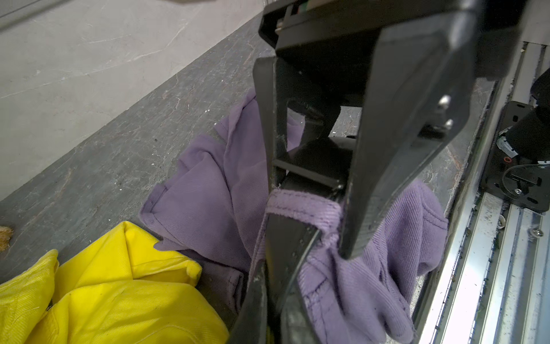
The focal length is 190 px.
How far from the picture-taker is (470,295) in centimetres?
23.1

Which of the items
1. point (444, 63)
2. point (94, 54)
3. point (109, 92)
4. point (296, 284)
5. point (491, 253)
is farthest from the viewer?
point (109, 92)

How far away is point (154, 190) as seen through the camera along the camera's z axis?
362 millimetres

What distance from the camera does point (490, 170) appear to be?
294 millimetres

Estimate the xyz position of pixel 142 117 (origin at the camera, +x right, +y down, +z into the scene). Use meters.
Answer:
(-0.340, -0.112, 0.493)

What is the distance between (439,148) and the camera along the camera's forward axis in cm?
7.4

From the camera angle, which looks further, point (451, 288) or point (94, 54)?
point (94, 54)

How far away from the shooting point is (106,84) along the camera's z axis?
0.481 metres

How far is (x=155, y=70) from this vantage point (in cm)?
54.8

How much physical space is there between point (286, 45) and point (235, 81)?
18.45 inches

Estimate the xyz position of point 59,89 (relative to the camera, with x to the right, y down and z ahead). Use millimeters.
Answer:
(-475, -154, 423)

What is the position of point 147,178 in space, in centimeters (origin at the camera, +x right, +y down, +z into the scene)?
(-25.8, 2.7, 39.0)

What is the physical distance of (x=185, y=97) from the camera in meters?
0.510

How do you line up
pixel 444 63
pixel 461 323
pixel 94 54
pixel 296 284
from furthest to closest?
pixel 94 54 > pixel 461 323 > pixel 296 284 > pixel 444 63

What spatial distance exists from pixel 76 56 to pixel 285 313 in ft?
2.059

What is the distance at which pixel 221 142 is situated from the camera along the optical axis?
0.402m

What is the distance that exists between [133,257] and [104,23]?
484mm

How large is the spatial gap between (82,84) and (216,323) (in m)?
0.565

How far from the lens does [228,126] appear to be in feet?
1.292

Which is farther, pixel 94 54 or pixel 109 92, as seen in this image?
pixel 109 92

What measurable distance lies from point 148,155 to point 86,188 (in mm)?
134

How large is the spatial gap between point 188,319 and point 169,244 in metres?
0.134
